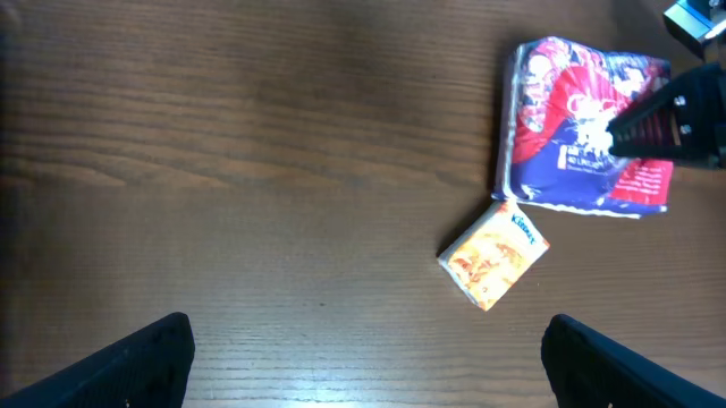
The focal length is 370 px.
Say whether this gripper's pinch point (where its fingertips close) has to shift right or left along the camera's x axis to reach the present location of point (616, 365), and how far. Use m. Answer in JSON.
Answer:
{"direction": "right", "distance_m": 0.047}

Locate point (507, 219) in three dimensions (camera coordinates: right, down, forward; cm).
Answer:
(11.0, 1.1, 28.8)

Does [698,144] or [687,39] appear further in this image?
[687,39]

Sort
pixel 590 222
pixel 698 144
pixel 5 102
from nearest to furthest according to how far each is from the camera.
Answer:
1. pixel 698 144
2. pixel 5 102
3. pixel 590 222

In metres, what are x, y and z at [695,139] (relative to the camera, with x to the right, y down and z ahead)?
(0.221, -0.044, 0.244)

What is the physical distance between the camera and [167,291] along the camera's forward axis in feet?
0.89

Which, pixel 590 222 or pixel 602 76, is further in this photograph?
pixel 590 222

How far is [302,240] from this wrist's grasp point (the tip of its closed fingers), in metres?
0.20

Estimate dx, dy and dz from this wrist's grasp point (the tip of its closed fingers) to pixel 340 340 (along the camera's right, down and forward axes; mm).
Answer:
(-19, 72, 193)

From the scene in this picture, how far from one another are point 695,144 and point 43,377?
1.557ft

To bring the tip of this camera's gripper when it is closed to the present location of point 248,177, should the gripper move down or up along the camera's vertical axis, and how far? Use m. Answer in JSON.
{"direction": "up", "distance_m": 0.056}

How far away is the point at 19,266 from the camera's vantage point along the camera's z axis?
0.848 feet

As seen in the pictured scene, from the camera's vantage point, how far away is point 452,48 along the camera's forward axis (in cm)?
32.3

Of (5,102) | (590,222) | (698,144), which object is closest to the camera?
(698,144)

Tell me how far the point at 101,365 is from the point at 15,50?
0.33 meters

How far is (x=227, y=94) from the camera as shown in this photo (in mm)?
290

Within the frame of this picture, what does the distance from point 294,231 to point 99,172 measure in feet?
0.49

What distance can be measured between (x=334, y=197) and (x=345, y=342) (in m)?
0.12

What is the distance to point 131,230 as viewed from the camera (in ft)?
0.89

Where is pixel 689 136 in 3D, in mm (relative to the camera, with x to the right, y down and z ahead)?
(219, -47, 248)

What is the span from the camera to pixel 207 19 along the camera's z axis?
293 millimetres

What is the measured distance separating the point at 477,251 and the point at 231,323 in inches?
7.64

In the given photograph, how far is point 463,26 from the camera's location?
32.6 centimetres

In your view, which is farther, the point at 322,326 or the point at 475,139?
the point at 475,139

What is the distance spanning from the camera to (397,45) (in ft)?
1.03

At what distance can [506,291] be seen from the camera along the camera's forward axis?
1.023ft

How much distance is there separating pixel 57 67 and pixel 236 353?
0.831 ft
